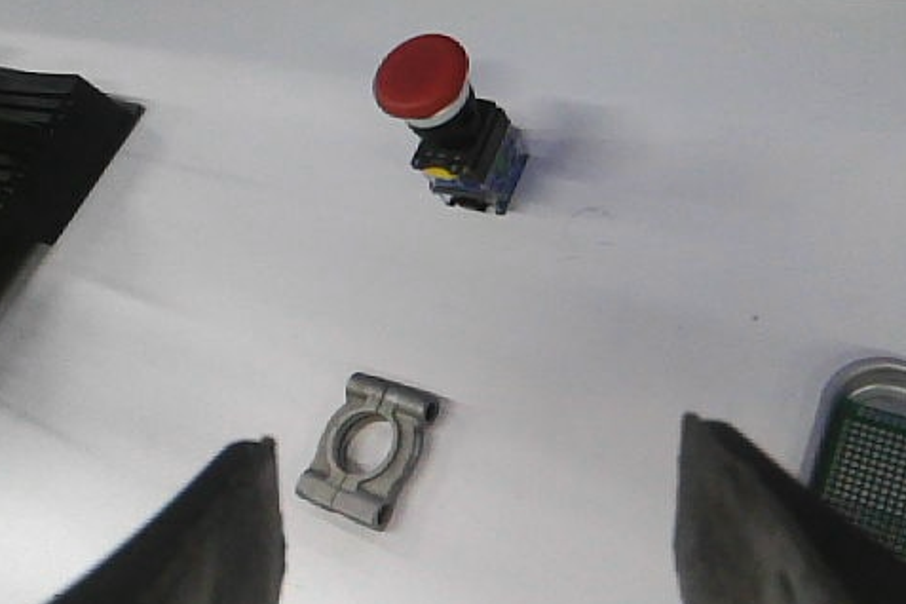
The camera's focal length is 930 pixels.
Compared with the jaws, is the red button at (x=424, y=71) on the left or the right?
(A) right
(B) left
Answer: B
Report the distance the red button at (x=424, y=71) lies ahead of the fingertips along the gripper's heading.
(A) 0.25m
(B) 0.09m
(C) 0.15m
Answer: A
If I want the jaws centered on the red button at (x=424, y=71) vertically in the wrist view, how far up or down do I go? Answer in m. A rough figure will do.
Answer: 0.01m up
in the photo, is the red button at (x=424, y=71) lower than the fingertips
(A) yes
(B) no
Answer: B
